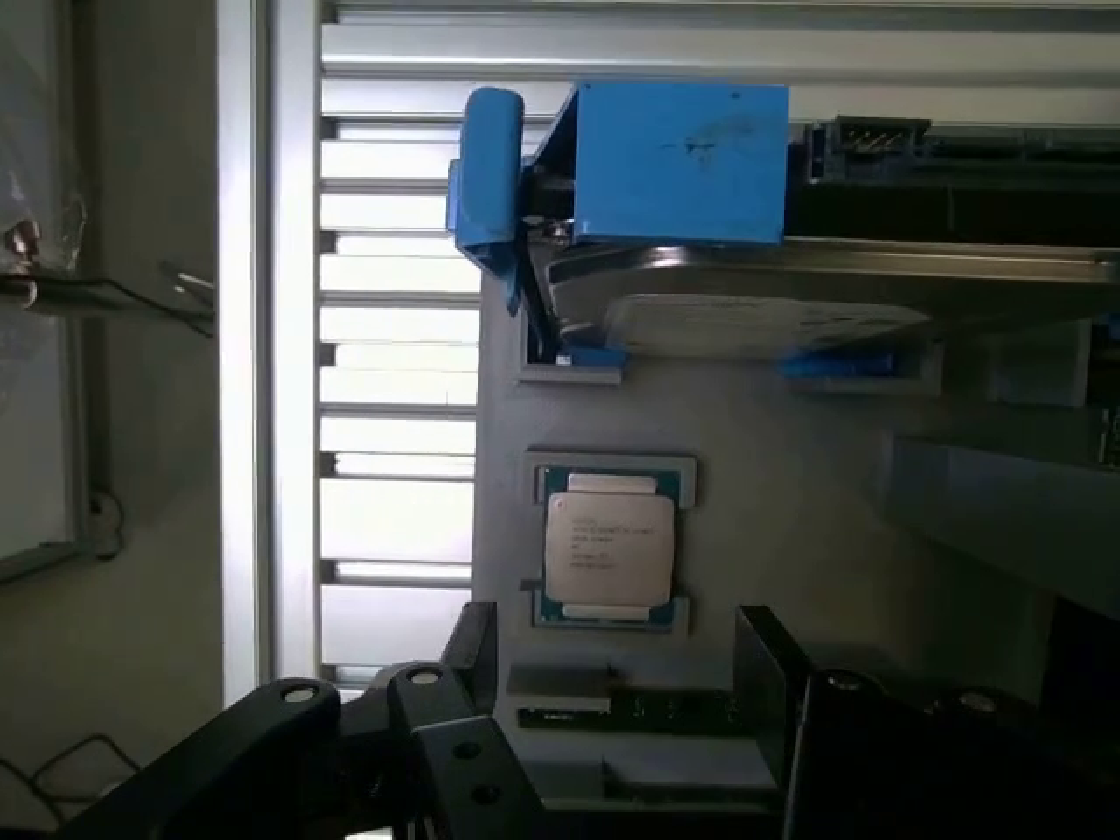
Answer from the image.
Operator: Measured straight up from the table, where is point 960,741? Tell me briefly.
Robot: It's 15.3 cm up.
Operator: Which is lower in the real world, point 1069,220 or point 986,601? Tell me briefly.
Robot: It's point 986,601.
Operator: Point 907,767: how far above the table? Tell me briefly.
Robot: Its height is 15.1 cm.
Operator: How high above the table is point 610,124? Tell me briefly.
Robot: It's 15.7 cm up.
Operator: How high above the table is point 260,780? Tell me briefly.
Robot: Its height is 16.4 cm.
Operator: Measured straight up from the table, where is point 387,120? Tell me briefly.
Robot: Its height is 0.0 cm.
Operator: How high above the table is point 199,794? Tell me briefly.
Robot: Its height is 17.3 cm.
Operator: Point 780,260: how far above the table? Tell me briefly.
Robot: Its height is 14.8 cm.
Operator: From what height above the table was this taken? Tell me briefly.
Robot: It's 24.3 cm up.
